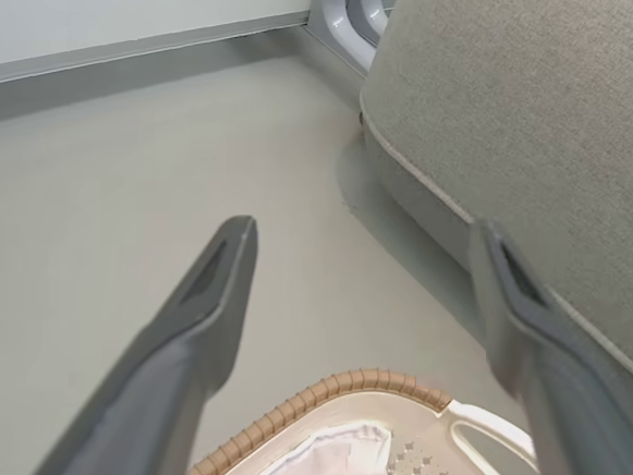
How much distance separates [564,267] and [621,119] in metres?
0.107

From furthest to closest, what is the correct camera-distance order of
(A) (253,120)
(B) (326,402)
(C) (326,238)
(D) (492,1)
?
1. (A) (253,120)
2. (C) (326,238)
3. (D) (492,1)
4. (B) (326,402)

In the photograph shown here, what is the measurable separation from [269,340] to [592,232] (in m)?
0.242

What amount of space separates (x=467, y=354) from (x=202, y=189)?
273mm

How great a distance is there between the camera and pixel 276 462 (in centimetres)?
27.6

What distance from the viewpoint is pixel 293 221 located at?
49.9 cm

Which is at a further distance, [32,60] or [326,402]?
[32,60]

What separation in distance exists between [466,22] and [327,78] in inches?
12.49

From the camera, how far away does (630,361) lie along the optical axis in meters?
0.353

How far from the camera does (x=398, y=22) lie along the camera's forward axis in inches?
16.80

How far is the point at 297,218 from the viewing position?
1.650 feet

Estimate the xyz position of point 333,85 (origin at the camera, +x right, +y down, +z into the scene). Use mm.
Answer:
(23, -192, 668)

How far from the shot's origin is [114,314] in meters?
0.390

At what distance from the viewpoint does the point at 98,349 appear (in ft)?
1.218

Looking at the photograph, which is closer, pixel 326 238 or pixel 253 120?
pixel 326 238

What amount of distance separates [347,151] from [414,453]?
360mm

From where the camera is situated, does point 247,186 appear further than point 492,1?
Yes

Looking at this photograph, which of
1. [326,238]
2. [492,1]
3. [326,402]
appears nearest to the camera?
[326,402]

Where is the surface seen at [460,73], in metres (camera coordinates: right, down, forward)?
(0.106, -0.121, 0.384)

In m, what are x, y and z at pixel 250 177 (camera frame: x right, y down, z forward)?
(-0.063, -0.059, 0.519)

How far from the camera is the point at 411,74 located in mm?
418

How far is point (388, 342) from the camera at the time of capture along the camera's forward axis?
43.8 cm

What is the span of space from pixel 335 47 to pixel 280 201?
9.84 inches
